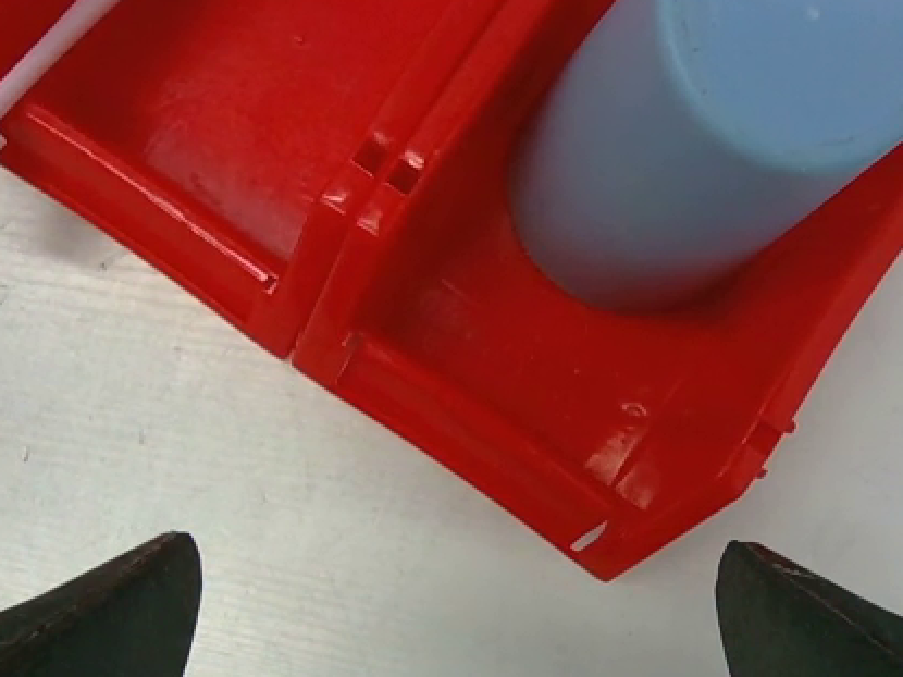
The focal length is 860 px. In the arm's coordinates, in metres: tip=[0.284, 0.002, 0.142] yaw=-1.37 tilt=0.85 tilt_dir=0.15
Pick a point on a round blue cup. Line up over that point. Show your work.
Round blue cup: at (738, 96)
Going straight down, the gripper lands at: (436, 496)
Gap right in the image ≈ 0.054 m
Gap up in the image ≈ 0.087 m
Image right, in the arm's axes = (cos(yaw), sin(yaw)) = (cos(-1.37), sin(-1.37)) = (0.199, -0.980)
Image up, in the arm's axes = (-sin(yaw), cos(yaw)) = (0.980, 0.199)
Move = gap right × image right + gap up × image up = 0.054 × (0.199, -0.980) + 0.087 × (0.980, 0.199) = (0.096, -0.036) m
Target = tip + move = (0.284, 0.002) + (0.096, -0.036) = (0.380, -0.034) m
Length of the move = √(0.096² + (-0.036)²) = 0.103 m
Already lined up (within 0.02 m)? 0.103 ≥ 0.02, so no
